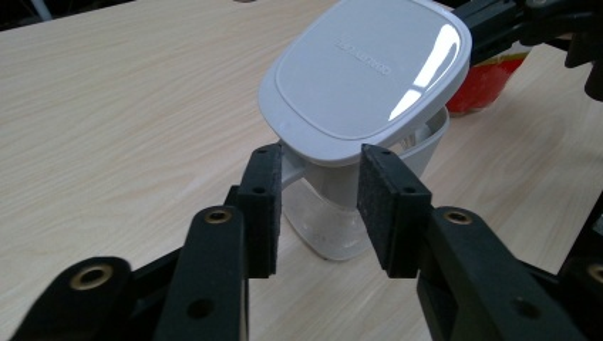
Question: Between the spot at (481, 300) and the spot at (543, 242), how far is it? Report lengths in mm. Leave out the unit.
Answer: 236

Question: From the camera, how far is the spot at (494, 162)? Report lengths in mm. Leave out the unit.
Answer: 280

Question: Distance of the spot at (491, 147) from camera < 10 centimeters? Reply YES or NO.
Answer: NO

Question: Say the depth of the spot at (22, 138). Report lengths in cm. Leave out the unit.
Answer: 27.0

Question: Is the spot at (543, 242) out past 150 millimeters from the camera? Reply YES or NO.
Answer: YES

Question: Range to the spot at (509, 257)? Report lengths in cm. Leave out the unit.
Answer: 6.1

